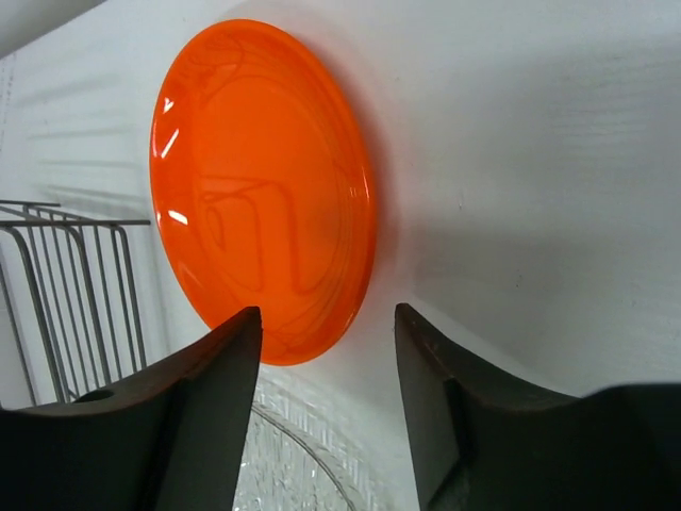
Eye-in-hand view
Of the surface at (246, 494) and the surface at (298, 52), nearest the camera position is the surface at (298, 52).
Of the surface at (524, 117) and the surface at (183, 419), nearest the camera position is the surface at (183, 419).
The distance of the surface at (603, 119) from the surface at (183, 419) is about 12.2 centimeters.
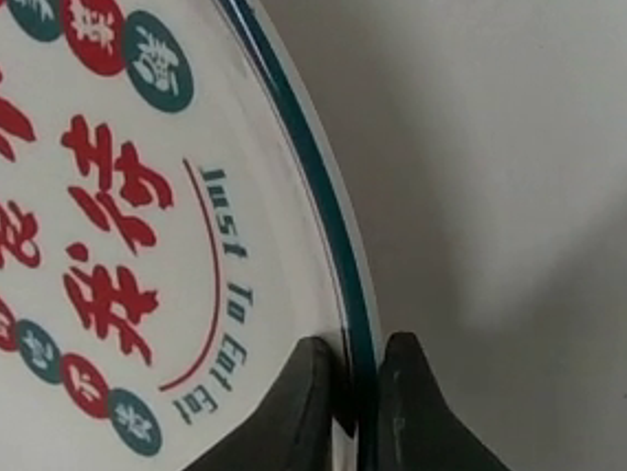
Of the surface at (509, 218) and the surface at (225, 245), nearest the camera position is the surface at (509, 218).
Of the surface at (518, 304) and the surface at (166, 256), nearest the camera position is the surface at (518, 304).
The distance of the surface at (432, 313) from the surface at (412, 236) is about 1.4 centimeters.
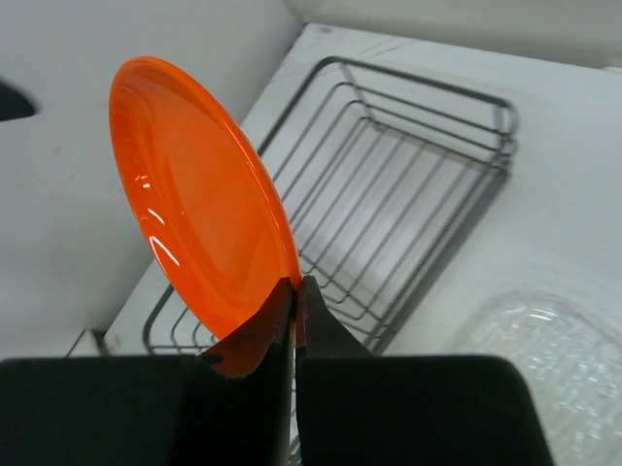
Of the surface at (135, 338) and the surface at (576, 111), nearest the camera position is the surface at (576, 111).
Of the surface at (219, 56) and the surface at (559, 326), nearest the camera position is the surface at (559, 326).
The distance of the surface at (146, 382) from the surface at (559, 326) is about 36.7 centimeters.
